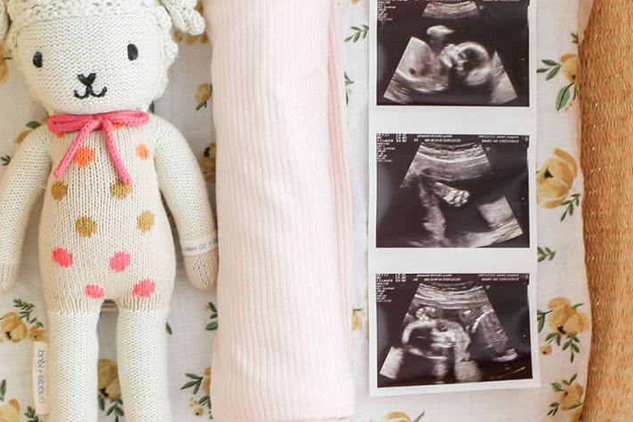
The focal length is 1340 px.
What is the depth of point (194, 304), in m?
0.890
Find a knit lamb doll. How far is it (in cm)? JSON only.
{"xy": [98, 180], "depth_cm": 81.5}
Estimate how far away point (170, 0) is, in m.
0.821
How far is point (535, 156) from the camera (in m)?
0.899
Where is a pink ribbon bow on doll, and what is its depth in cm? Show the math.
Pixel: (95, 125)
Edges: (54, 134), (148, 120)
Apparent size = √((148 - 54)² + (134 - 120)²) = 95 px
Real size ≈ 5.8 cm
Distance = focal length · real size / apparent size = 1340 · 5.8 / 95 = 81.8 cm
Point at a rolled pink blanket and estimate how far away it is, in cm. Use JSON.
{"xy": [279, 201], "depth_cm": 82.6}
